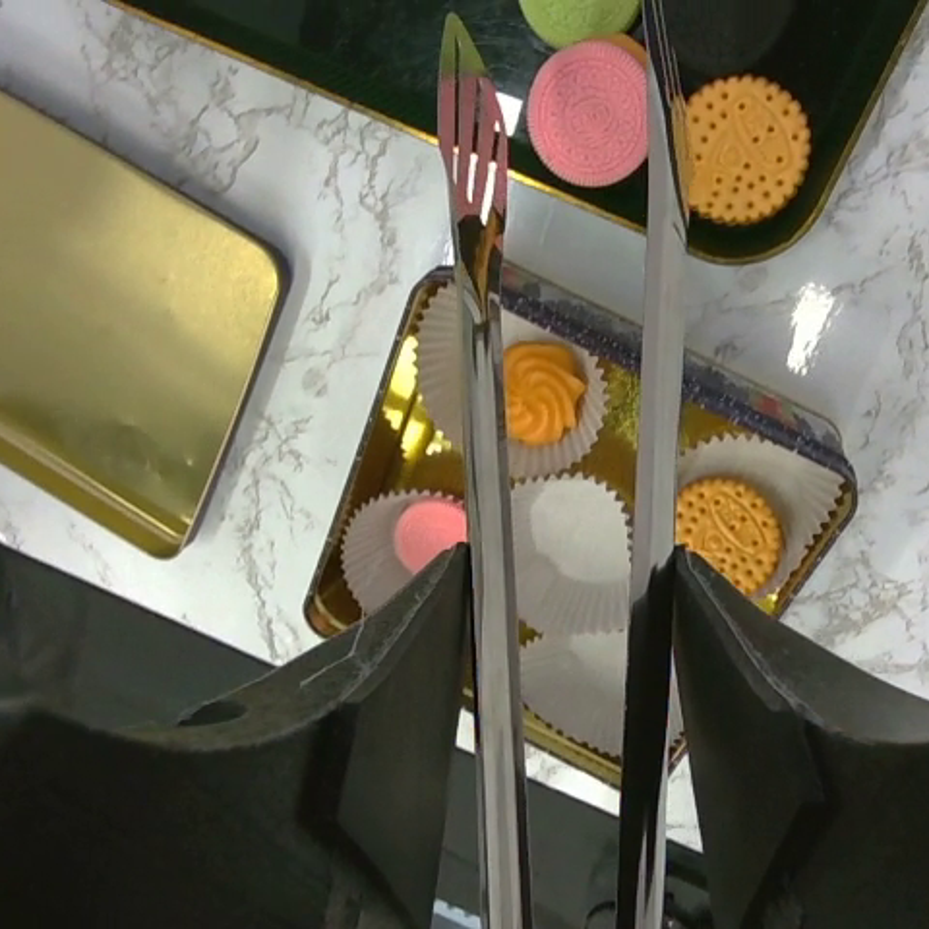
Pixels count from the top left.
Should a gripper that must stay clear of the orange round at (746, 148) avoid moving right from the orange swirl, as seen by the camera? Answer in JSON. -> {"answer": "yes"}
Suppose the pink round at (599, 111) stays put and the orange round at (746, 148) gets nudged toward it. Seen from the camera, does the orange round at (746, 148) slide left or right? Answer in JSON. -> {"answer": "left"}
